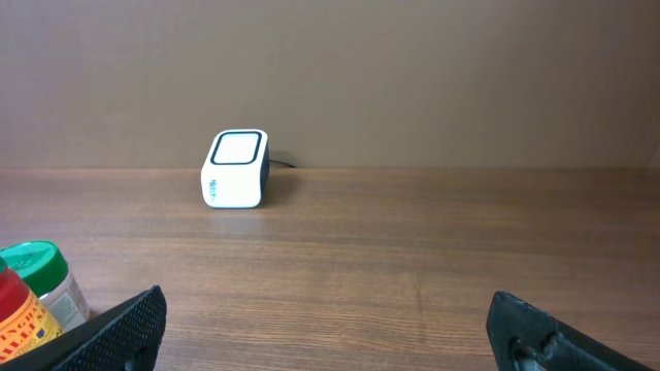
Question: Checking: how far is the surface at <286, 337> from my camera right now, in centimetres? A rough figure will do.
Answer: 30 centimetres

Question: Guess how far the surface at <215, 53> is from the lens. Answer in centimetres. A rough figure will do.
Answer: 56 centimetres

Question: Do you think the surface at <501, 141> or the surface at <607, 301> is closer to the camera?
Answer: The surface at <607, 301>

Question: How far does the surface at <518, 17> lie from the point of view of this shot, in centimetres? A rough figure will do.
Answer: 50 centimetres

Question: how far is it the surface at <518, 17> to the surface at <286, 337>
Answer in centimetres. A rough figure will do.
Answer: 55 centimetres

